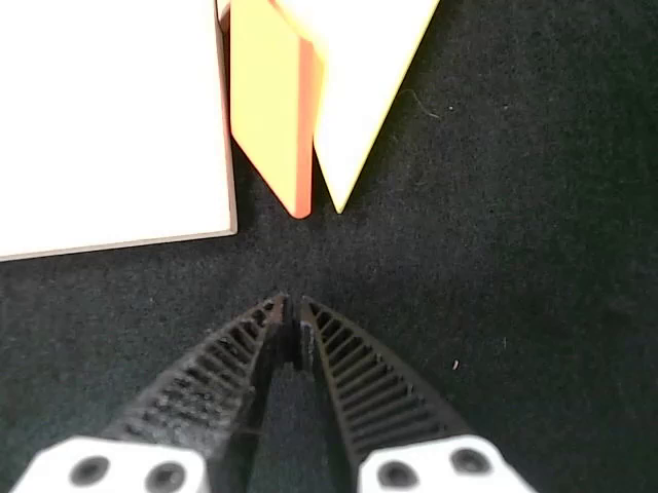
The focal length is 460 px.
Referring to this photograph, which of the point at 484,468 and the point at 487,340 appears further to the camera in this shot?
the point at 487,340

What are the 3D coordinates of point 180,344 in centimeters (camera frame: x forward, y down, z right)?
(14.5, 3.0, -4.9)

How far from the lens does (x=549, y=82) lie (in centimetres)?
15.8

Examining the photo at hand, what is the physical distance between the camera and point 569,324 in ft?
0.49

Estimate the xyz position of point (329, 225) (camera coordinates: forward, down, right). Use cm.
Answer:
(15.1, -0.7, -0.3)

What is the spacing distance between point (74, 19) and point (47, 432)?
0.13 meters

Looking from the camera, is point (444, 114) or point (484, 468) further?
point (444, 114)

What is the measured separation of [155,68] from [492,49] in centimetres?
11.2

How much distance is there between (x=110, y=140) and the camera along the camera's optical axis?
5.74 inches

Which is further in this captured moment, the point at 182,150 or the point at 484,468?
the point at 182,150

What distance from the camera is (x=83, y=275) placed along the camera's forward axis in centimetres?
14.7

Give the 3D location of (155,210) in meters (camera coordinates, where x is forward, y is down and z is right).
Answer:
(0.143, -0.011, -0.056)

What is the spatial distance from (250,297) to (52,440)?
7.3cm

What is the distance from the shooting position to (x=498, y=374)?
0.482ft

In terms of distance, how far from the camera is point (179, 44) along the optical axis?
0.15m

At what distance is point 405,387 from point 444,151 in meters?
0.09

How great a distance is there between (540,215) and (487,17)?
0.07 metres

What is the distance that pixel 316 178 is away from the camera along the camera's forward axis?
15.2 centimetres

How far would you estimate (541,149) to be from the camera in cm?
15.6

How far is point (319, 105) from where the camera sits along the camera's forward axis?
143mm

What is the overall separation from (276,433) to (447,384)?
0.182 ft
